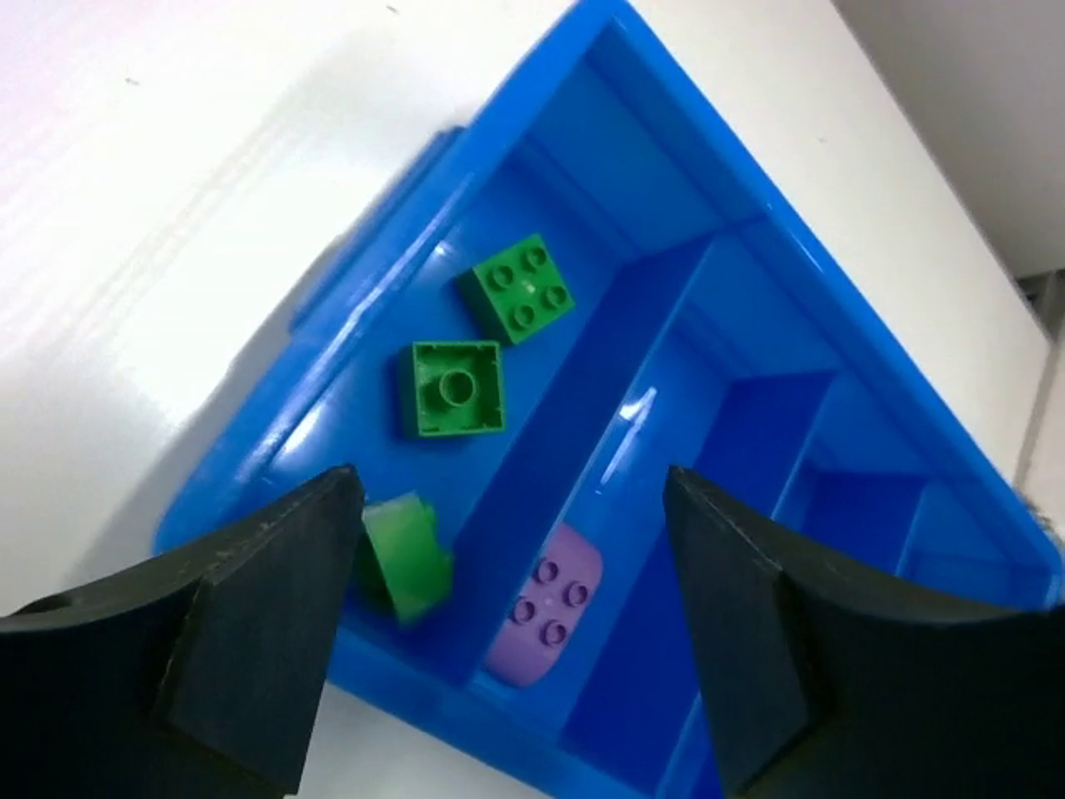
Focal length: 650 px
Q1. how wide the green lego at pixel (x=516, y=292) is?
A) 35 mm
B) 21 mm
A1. A

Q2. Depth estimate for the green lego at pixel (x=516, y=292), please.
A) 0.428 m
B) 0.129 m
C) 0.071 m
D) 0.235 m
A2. D

